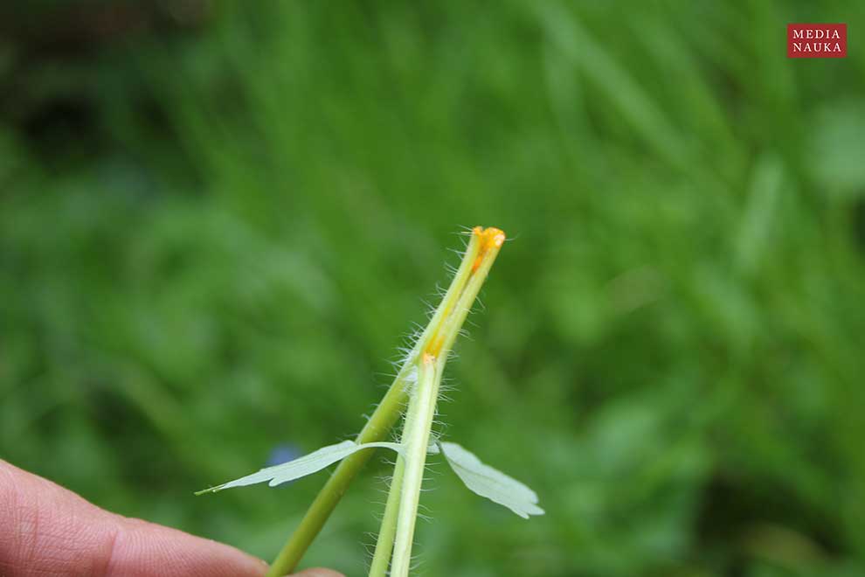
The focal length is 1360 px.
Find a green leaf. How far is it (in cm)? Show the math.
Pixel: (302, 465)
Opposite edges: (196, 493), (402, 446)
Apparent size = √((402 − 196)² + (493 − 446)²) = 211 px
Actual size ≈ 2.9 cm
Depth = focal length × actual size / apparent size = 1360 × 2.9 / 211 = 18.7 cm
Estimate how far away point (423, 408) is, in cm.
18.4
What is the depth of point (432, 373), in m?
0.186
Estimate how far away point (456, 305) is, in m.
0.188
